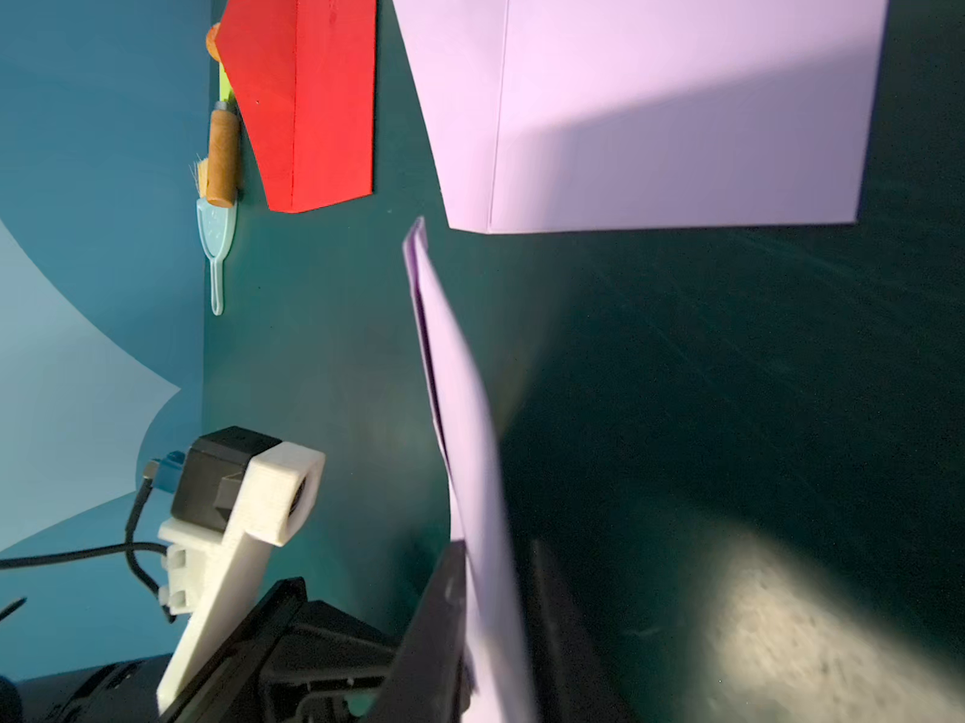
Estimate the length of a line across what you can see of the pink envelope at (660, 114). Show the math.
Real size: about 14.2 cm
Opposite edges: (423, 114), (870, 114)
Size in the image = 870 - 423 = 447 px
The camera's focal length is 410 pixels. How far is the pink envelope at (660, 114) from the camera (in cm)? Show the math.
Depth = focal length * real size / size in the image = 410 * 14.2 / 447 = 13.0 cm
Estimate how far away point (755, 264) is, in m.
0.102
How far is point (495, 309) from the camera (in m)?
0.162
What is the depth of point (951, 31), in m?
0.079
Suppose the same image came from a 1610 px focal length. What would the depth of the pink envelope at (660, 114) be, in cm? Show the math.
Depth = focal length * real size / size in the image = 1610 * 14.2 / 447 = 51.1 cm
